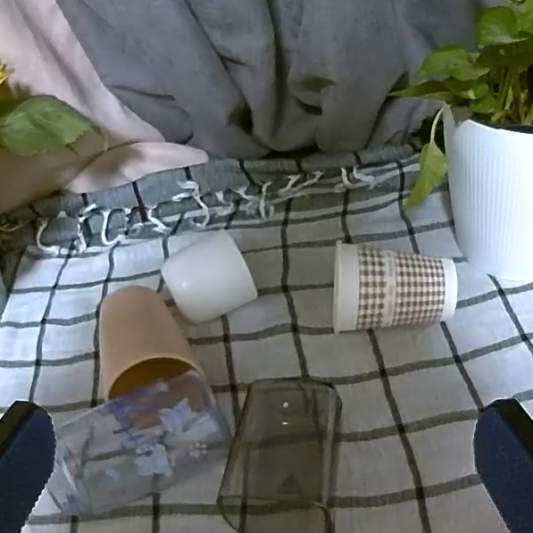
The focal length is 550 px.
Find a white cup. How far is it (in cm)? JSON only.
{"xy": [208, 276], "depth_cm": 45.0}
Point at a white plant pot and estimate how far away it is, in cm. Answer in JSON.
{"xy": [523, 194], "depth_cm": 38.8}
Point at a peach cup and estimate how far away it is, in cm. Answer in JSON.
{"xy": [144, 341], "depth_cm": 38.2}
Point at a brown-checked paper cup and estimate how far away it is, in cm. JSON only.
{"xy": [394, 285], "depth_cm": 40.5}
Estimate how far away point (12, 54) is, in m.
0.485
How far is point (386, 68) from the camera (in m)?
0.498
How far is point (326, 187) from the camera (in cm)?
59.0
